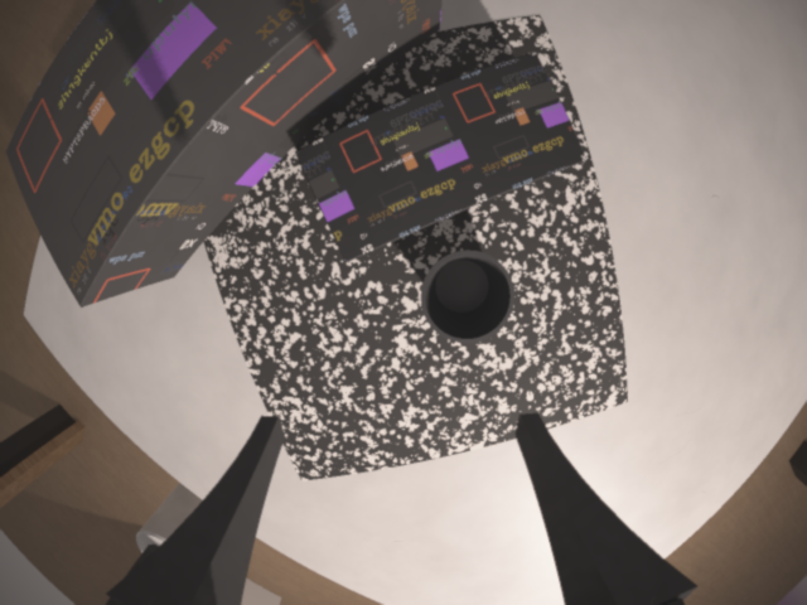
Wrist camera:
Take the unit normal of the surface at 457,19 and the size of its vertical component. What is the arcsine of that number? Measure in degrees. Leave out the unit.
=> 89
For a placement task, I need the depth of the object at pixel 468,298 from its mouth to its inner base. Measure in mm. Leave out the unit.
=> 34
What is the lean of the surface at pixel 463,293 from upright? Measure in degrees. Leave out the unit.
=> 90
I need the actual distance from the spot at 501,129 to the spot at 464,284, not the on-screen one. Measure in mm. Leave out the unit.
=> 98
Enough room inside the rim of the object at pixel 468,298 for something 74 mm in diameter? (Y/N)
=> N.
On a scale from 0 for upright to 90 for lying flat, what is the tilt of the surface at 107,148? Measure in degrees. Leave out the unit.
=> 90
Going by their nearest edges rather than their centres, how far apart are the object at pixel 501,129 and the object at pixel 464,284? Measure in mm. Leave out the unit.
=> 19
